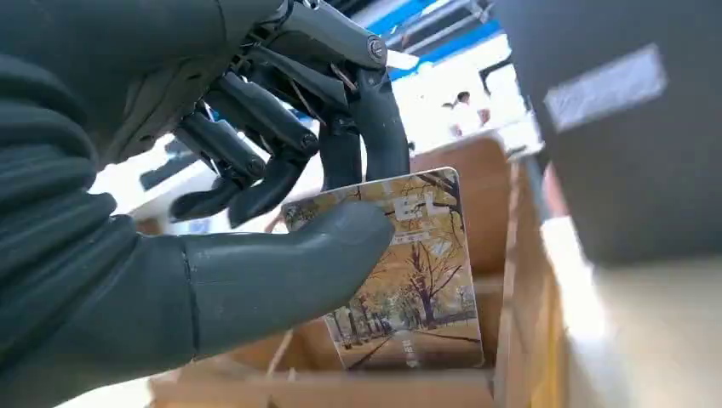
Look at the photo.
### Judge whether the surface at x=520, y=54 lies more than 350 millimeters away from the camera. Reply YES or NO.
NO.

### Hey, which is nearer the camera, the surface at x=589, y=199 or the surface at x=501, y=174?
The surface at x=501, y=174, I think.

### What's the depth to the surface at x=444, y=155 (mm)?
254 millimeters, roughly.

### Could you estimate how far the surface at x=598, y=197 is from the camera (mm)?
Approximately 297 millimeters.

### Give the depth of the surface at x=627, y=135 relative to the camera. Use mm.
Roughly 269 millimeters from the viewpoint.

